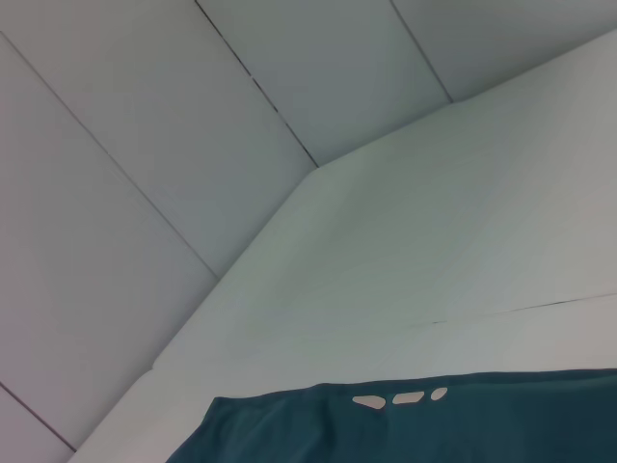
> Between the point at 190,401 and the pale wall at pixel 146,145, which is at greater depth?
The pale wall at pixel 146,145 is the more distant one.
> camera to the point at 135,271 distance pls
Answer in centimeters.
Its depth is about 106.0 cm.
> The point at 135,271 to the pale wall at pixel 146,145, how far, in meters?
Somewhere around 0.241 m.
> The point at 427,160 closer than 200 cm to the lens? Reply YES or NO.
YES
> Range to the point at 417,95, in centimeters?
110.5 cm from the camera.
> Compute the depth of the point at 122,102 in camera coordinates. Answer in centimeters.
Maybe 108.7 cm.
